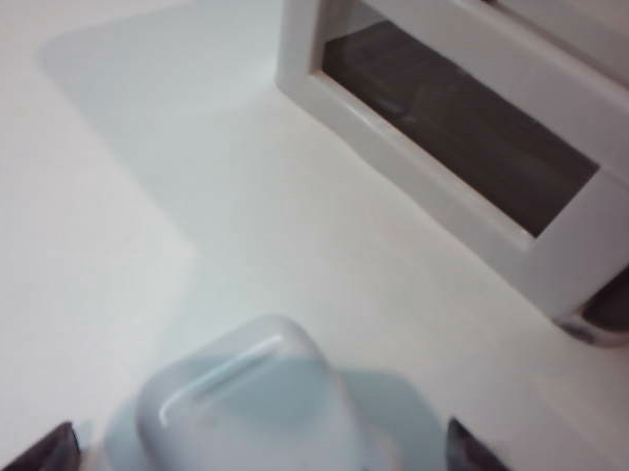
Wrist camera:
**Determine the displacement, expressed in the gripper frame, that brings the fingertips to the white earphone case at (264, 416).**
You'd move 0.1 cm right, 0.6 cm up and 0.1 cm forward.

